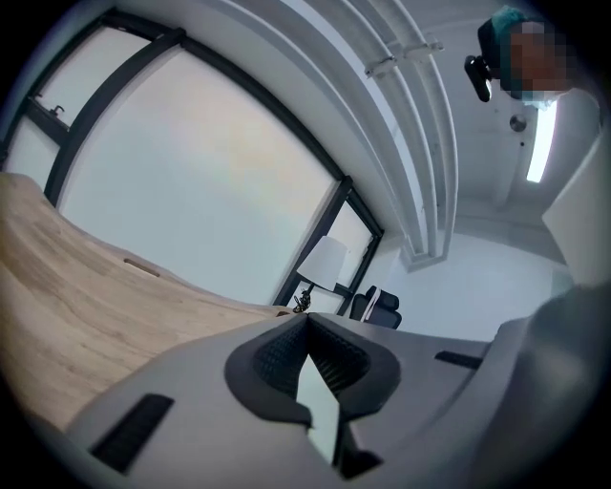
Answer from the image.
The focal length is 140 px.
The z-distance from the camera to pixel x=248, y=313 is 0.450 m.
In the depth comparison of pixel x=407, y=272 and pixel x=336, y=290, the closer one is pixel x=336, y=290.
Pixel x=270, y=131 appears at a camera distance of 0.745 m.
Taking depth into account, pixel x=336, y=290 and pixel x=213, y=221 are 1.255 m apart.
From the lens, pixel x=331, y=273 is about 0.481 m away.
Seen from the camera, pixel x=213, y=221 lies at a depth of 0.706 m.
